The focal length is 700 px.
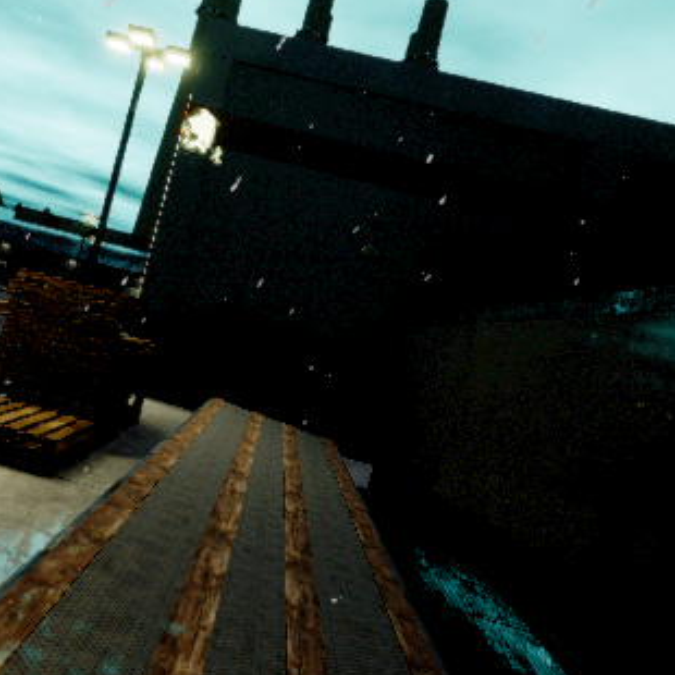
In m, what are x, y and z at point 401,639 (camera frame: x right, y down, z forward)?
(0.32, 1.66, 3.99)

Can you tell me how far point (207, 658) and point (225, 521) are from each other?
195cm

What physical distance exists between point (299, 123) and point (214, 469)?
1535cm

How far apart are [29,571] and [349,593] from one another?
2143mm

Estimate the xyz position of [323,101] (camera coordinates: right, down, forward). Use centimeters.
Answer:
(-54, -673, 1984)

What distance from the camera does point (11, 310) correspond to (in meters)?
11.0

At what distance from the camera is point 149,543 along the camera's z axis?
12.7 ft

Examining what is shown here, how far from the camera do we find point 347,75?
1963 centimetres

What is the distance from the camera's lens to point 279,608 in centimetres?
373

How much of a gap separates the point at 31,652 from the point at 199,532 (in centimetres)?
204

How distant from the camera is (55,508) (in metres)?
8.09

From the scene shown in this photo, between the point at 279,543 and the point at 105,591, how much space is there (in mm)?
1929

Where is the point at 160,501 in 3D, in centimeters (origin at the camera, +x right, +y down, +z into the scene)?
(-125, 113, 469)

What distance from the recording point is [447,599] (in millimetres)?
10153

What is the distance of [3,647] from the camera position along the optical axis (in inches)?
90.5

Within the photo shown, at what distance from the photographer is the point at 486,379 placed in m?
8.92

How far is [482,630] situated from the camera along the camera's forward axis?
9399 millimetres
